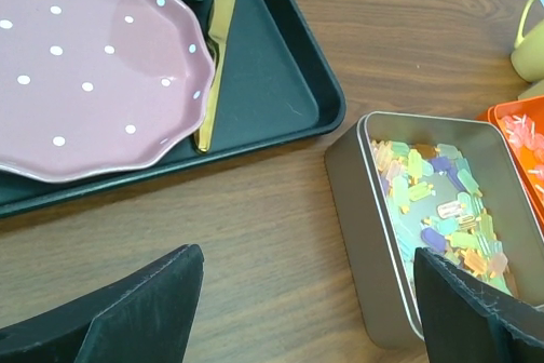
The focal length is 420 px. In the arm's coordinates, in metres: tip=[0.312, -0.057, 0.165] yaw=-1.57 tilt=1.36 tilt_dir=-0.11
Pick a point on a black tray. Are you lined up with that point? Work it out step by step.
Black tray: at (282, 95)
Spot straight below the gripper: (202, 323)
Offset right in the image ≈ 0.043 m
Offset up in the image ≈ 0.198 m
Image right, in the arm's axes = (cos(yaw), sin(yaw)) = (cos(-1.57), sin(-1.57)) = (0.001, -1.000)
Image up, in the arm's axes = (-sin(yaw), cos(yaw)) = (1.000, 0.001)
Move = offset right × image right + offset up × image up = 0.043 × (0.001, -1.000) + 0.198 × (1.000, 0.001) = (0.198, -0.043) m
New position = tip + move = (0.312, -0.057) + (0.198, -0.043) = (0.510, -0.100) m
Distance to move = √(0.198² + (-0.043)²) = 0.203 m
Lined up (within 0.02 m)? 0.203 ≥ 0.02, so no
